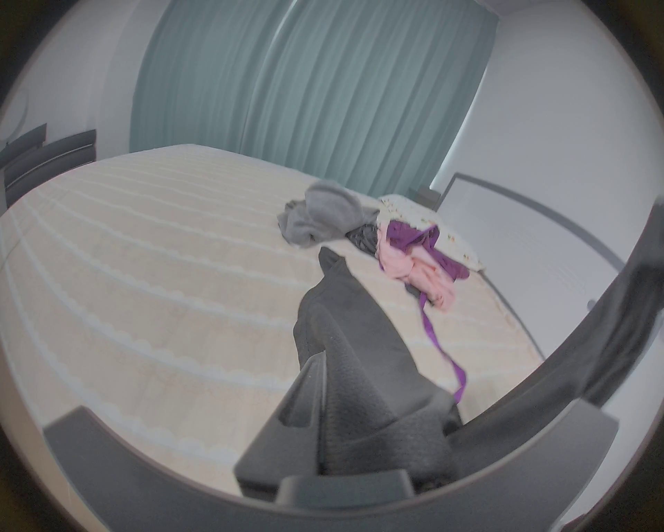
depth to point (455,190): 41.4 inches
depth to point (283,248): 13.6 inches
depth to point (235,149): 50.9 inches
